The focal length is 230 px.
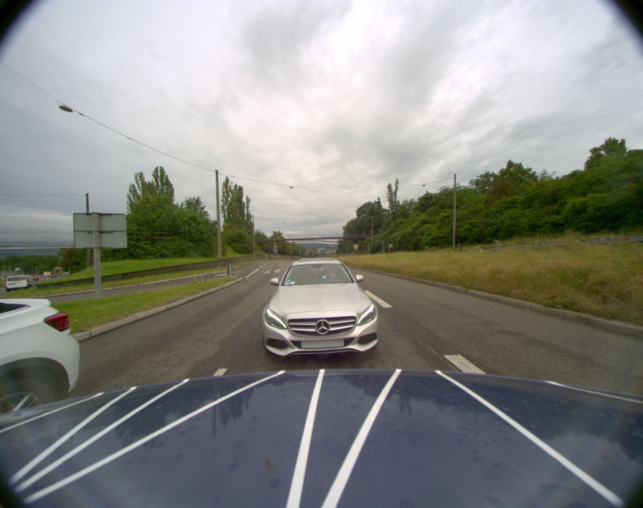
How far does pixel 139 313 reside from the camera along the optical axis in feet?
21.2

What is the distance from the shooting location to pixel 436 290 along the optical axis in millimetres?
9408

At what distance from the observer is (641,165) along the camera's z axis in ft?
65.6

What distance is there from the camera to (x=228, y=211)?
68371mm

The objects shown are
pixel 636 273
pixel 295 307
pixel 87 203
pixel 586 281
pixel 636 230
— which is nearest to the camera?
pixel 295 307

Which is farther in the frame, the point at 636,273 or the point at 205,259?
the point at 205,259

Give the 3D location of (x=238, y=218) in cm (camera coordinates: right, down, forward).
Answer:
(-2966, -1336, 7968)

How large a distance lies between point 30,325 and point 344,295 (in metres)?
3.68

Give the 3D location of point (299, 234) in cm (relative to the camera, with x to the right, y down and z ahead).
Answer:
(-791, -725, 7543)

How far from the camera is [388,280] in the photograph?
517 inches

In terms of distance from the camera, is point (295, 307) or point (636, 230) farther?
point (636, 230)

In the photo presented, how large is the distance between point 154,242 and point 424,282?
30.8m

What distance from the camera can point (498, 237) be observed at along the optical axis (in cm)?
2743

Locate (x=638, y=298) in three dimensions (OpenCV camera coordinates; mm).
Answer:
(5652, 744, 4036)

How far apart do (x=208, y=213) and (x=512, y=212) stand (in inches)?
1603

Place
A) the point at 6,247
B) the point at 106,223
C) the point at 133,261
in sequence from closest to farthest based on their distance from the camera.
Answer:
the point at 106,223 < the point at 133,261 < the point at 6,247

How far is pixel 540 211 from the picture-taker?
23.7 meters

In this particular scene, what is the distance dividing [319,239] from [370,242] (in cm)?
1748

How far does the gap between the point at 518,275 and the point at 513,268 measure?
2.40 ft

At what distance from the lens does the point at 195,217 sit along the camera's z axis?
29.7 m

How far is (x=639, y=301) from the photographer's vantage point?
4.29 meters

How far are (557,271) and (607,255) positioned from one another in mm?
1551
